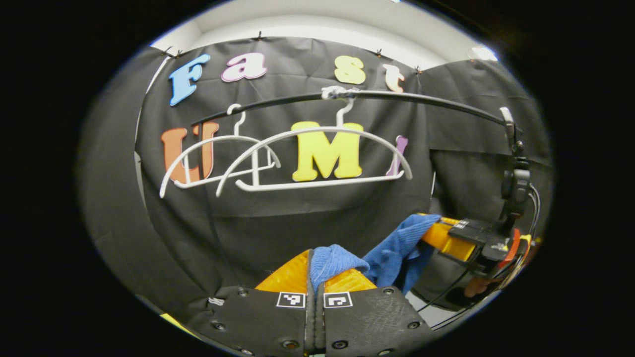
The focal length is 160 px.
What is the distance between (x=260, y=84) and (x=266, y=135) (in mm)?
280

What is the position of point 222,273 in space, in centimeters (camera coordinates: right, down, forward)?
(-56.7, 62.7, 66.9)

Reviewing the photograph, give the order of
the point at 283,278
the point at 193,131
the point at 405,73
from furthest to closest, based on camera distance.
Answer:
the point at 405,73 → the point at 193,131 → the point at 283,278

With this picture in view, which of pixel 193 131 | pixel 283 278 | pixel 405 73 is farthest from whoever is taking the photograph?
pixel 405 73

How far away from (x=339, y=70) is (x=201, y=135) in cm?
72.6

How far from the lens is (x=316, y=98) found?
0.24 m

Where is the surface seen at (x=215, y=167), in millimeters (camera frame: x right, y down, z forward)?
(-419, -63, 561)

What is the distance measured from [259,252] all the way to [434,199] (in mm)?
1070

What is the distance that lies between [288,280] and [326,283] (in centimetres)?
2.4

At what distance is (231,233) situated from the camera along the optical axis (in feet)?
2.05

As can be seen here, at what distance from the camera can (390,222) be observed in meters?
0.85

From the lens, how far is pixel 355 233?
84.7cm

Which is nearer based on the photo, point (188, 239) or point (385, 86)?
point (188, 239)

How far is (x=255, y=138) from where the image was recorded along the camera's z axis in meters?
0.59

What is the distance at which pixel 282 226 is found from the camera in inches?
27.40

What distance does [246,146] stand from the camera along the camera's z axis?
587 mm

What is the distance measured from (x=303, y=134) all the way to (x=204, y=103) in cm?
49.2

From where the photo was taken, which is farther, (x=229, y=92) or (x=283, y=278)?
(x=229, y=92)

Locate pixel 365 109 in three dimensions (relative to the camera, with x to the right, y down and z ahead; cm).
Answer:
(24.1, -40.4, 68.7)

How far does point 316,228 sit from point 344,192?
0.25 metres

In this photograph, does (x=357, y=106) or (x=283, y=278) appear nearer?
(x=283, y=278)

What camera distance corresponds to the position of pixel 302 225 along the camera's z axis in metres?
0.73

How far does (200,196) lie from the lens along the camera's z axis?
54.5 centimetres
